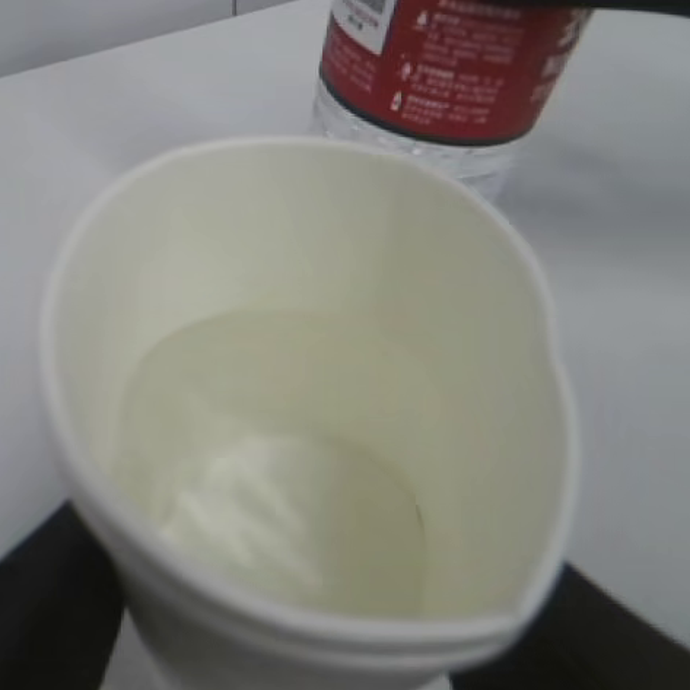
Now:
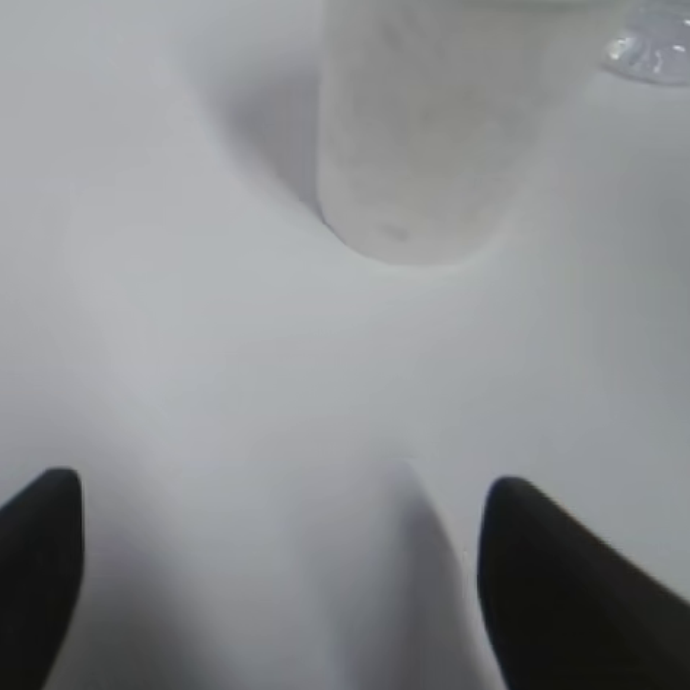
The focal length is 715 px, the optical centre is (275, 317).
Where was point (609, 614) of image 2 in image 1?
on the gripper
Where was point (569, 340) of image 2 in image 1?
out of view
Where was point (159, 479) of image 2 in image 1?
out of view
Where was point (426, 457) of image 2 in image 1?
out of view
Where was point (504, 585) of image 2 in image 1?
on the gripper
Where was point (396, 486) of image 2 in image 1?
out of view
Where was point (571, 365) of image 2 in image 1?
out of view
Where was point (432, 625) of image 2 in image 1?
out of view
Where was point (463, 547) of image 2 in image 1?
out of view
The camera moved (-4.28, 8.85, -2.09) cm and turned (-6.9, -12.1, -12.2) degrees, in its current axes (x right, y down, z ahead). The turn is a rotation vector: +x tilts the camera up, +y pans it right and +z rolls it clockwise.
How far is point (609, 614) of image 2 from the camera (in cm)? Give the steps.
In image 1: it moves with the camera, so can't triangulate
Depth by eye ≈ 8.1 cm
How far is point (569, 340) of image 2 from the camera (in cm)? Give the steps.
In image 1: out of view, so can't triangulate
Depth by eye ≈ 16.8 cm
